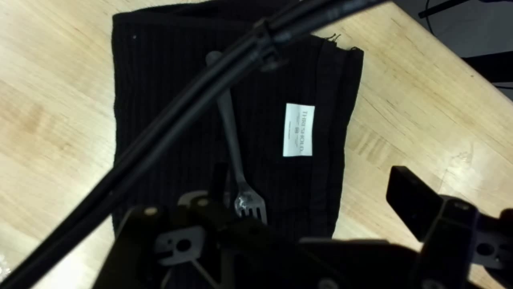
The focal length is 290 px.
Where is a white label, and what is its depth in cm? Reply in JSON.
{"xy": [298, 112], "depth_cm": 22.2}
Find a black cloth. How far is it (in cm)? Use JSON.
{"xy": [166, 36], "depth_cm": 20.0}
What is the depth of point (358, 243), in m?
0.096
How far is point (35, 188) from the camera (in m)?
0.248
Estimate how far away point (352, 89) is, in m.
0.242
